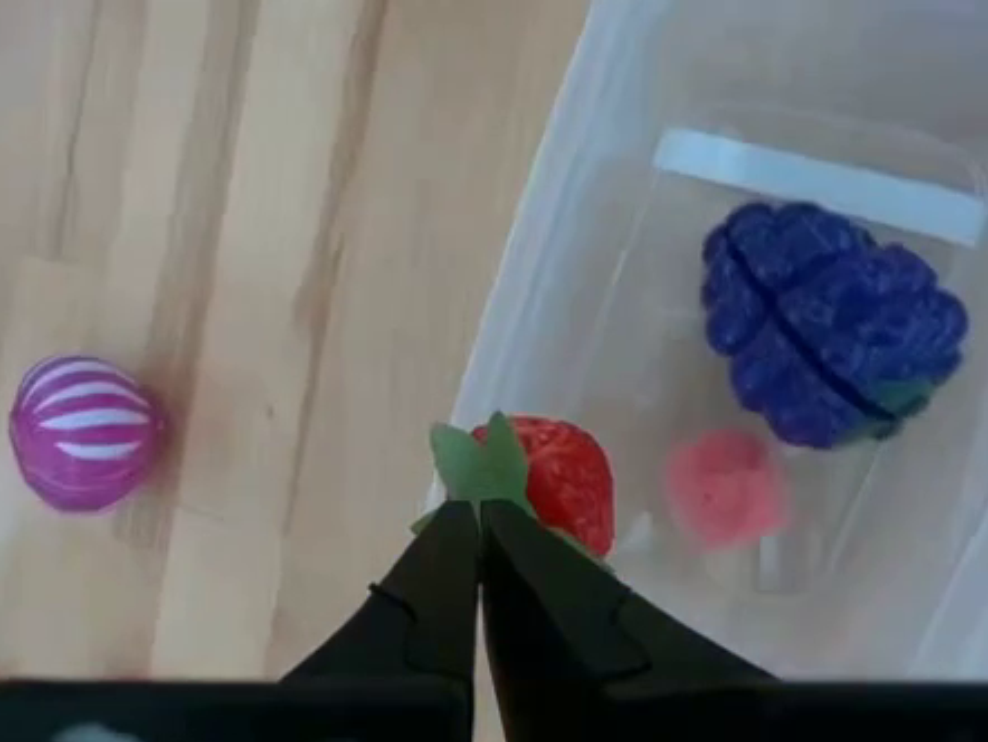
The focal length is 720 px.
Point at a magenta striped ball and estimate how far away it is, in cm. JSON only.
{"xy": [86, 416], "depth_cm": 22.6}
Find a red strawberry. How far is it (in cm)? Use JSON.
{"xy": [568, 470], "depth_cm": 12.5}
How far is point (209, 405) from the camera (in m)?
0.260
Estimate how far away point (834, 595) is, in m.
0.196
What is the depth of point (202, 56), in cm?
25.6
